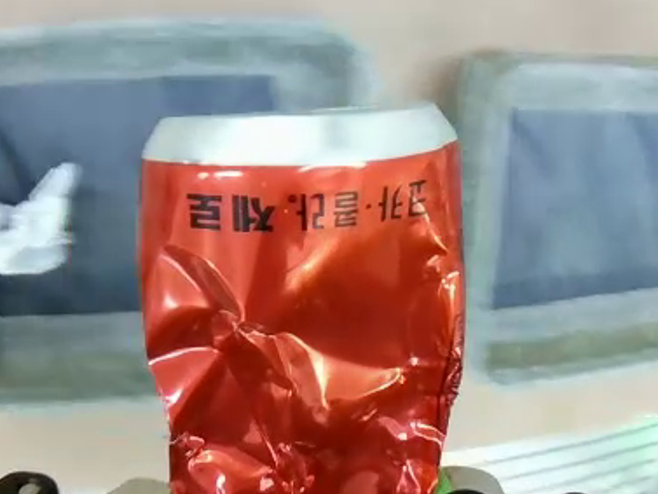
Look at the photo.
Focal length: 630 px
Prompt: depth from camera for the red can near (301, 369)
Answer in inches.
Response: Approximately 3.8 inches.

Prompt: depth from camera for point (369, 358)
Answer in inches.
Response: Approximately 3.9 inches.

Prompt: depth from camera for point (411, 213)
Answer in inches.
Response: Approximately 3.9 inches.

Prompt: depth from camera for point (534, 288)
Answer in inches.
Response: Approximately 19.3 inches.

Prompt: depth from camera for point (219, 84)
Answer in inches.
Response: Approximately 15.6 inches.

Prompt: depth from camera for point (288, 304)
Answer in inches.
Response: Approximately 3.7 inches.

